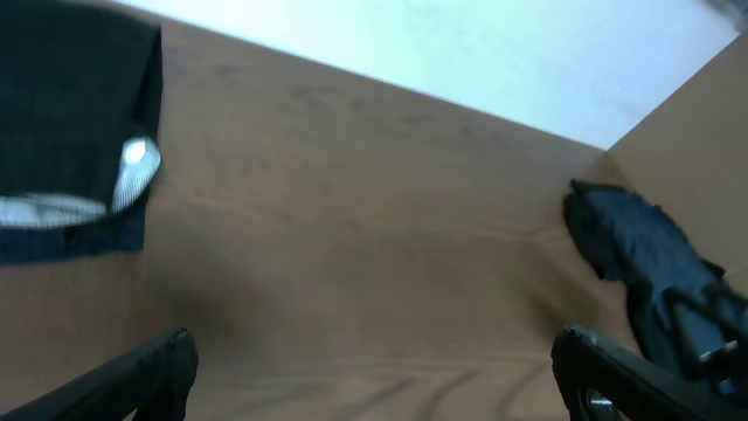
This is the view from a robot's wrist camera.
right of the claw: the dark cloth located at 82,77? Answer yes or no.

no

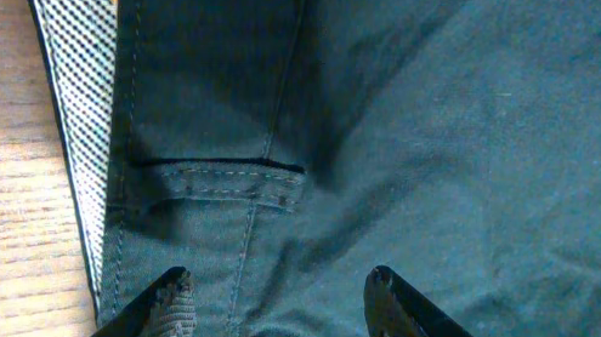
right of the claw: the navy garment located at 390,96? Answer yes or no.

yes

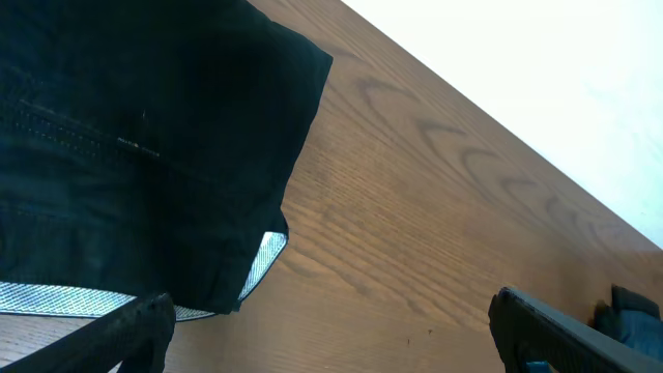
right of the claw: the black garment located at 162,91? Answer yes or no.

no

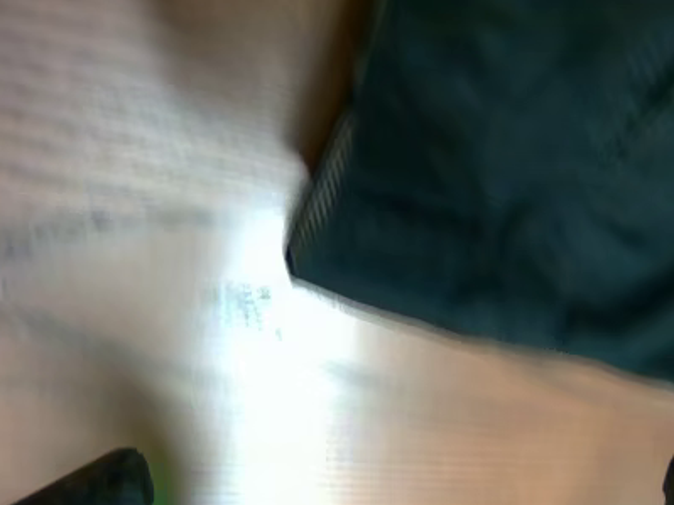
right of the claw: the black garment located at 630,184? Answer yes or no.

yes

